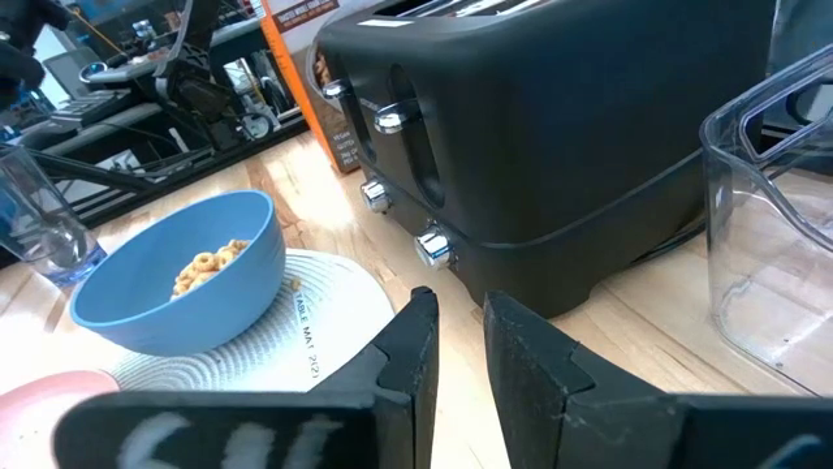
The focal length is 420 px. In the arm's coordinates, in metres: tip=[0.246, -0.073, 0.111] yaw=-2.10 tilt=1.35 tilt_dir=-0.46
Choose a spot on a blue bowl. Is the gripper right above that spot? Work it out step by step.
Blue bowl: pixel (122, 305)
Where the gripper would land: below the image
Offset right in the image ≈ -0.268 m
Offset up in the image ≈ 0.153 m
Image right, in the arm's axes = (cos(yaw), sin(yaw)) = (cos(-2.10), sin(-2.10)) = (-0.505, -0.863)
Image up, in the arm's axes = (-sin(yaw), cos(yaw)) = (0.863, -0.505)
Move = offset right × image right + offset up × image up = -0.268 × (-0.505, -0.863) + 0.153 × (0.863, -0.505) = (0.267, 0.154) m
New position = tip + move = (0.246, -0.073) + (0.267, 0.154) = (0.513, 0.081) m
Length of the move = √(0.267² + 0.154²) = 0.308 m
Lined up (within 0.02 m)? 0.308 ≥ 0.02, so no
